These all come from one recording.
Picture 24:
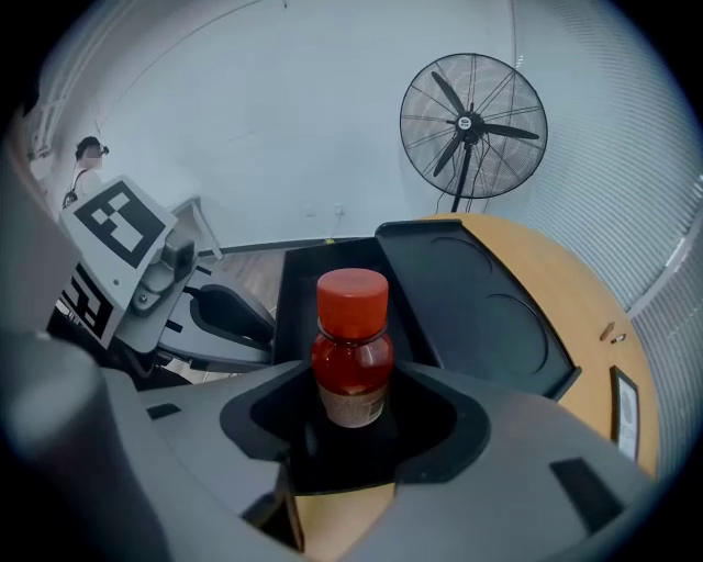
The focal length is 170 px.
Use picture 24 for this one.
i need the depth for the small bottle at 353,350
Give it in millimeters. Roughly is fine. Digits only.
70
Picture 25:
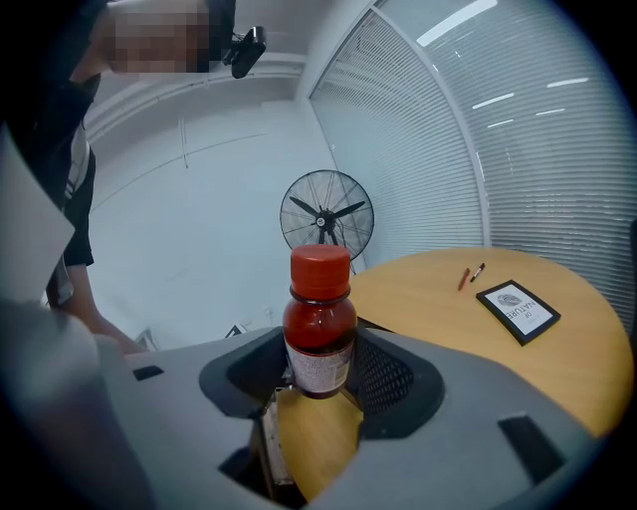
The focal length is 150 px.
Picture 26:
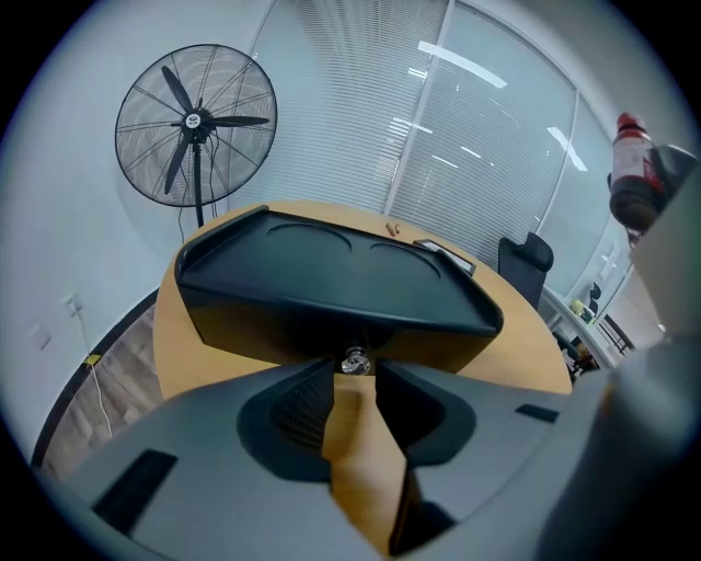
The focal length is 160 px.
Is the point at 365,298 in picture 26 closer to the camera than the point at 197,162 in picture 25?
Yes.
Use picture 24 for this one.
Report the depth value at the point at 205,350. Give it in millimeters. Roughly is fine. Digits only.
91
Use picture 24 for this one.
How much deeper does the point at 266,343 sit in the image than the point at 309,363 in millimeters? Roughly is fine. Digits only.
75
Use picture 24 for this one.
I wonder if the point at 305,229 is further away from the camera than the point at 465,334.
Yes.
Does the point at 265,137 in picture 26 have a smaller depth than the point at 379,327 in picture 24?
No.
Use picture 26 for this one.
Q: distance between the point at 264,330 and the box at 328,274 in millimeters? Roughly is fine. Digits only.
58
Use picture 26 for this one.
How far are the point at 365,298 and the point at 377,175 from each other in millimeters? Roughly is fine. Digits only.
922
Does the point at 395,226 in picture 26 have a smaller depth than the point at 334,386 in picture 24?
No.
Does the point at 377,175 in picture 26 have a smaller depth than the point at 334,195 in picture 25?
Yes.
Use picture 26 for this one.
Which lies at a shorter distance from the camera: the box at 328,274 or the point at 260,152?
box at 328,274
